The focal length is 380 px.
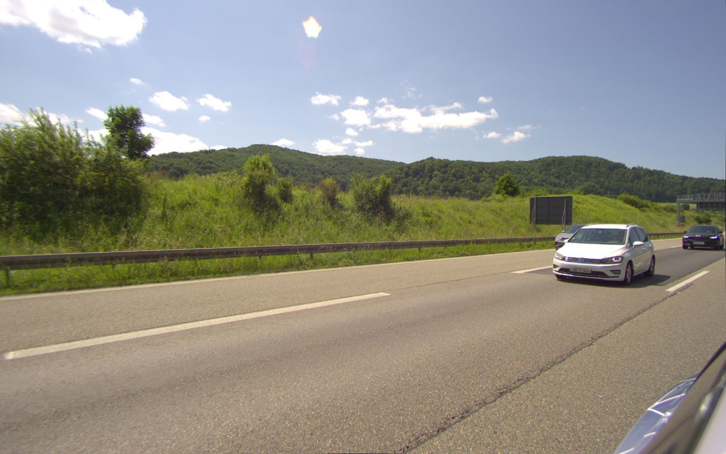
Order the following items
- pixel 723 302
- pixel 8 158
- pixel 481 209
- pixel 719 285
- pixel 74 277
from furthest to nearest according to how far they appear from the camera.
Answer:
pixel 481 209 > pixel 8 158 > pixel 719 285 > pixel 74 277 > pixel 723 302

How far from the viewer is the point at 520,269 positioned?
1227 centimetres

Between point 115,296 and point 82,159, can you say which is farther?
point 82,159

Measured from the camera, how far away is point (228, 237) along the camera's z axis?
49.4ft

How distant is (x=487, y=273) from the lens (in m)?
11.4

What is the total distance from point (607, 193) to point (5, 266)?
85.0m

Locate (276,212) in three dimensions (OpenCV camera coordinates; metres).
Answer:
(-3.86, -0.49, 17.86)

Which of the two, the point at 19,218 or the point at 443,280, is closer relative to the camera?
the point at 443,280

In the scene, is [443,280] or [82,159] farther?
[82,159]

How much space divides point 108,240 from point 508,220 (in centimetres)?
2887

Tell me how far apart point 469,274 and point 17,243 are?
1341cm

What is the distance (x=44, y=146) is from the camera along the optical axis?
13.3 m

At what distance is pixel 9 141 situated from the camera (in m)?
12.0

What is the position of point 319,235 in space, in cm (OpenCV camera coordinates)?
(-180, 58, 1735)

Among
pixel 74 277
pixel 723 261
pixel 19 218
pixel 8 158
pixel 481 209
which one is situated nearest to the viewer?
pixel 74 277

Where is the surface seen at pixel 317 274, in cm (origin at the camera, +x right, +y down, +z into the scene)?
(-121, 147, 1104)

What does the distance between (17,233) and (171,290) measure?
220 inches

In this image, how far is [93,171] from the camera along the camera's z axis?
45.1 feet

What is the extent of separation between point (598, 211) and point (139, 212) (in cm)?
5318

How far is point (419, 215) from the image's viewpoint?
80.7 ft

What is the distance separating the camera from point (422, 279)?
32.9 ft

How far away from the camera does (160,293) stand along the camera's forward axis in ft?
25.9

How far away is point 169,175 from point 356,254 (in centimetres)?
998
